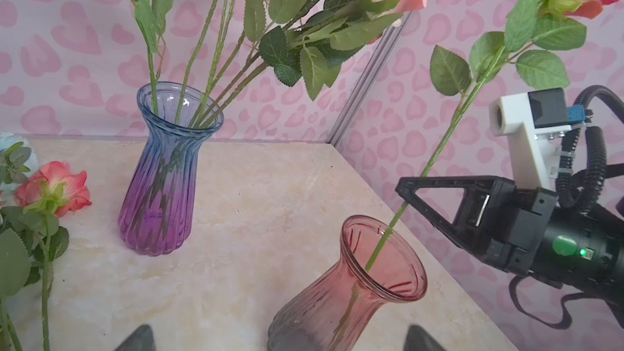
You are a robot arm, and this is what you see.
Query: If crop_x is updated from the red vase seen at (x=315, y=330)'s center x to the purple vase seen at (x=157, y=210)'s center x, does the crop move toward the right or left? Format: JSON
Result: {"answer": "left"}
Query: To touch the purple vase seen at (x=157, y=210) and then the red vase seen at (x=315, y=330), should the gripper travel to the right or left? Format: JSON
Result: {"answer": "right"}
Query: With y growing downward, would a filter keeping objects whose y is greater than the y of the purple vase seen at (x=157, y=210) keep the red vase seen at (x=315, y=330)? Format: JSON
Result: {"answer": "yes"}
